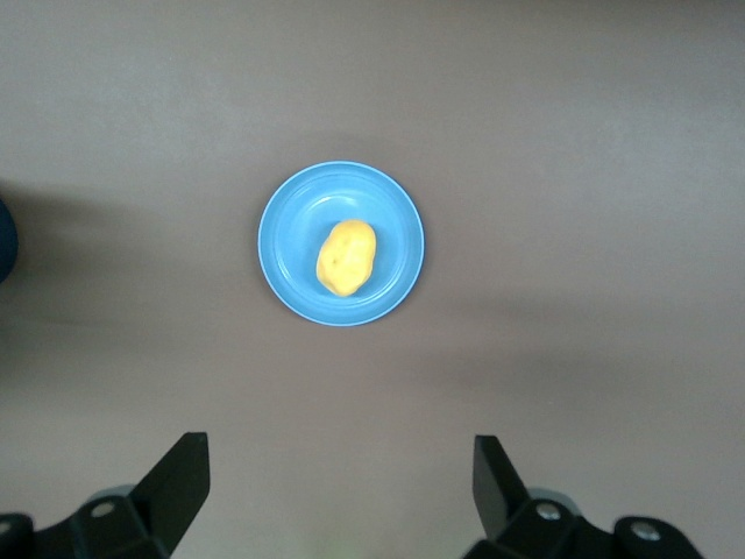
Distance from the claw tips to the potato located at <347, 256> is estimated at 363 mm.
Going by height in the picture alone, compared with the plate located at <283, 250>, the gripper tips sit lower.
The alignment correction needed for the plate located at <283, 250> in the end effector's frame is 98 mm to the left and 51 mm up.
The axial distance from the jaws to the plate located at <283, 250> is 400 mm.
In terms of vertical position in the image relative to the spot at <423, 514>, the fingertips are further up.
